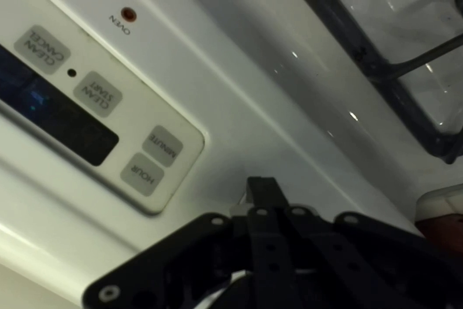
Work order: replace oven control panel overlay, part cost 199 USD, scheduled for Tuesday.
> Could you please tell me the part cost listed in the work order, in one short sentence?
The listed part cost is 199 USD.
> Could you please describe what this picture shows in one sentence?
A black gripper is in front of a white stove with a control panel of grey buttons and a dark display, with black metal bars at the upper right.
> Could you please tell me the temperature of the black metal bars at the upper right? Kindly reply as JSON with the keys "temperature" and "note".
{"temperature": null, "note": "The temperature can't be told from the photo."}
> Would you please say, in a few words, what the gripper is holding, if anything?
Nothing that can be clearly seen.
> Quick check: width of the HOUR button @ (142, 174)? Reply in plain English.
Just about 0.018 m.
